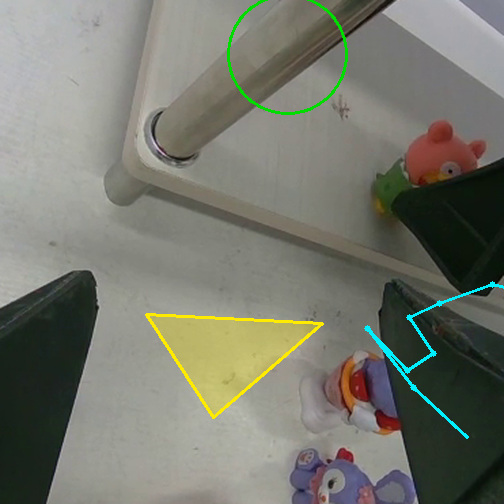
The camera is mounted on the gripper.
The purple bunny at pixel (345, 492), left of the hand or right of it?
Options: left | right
right
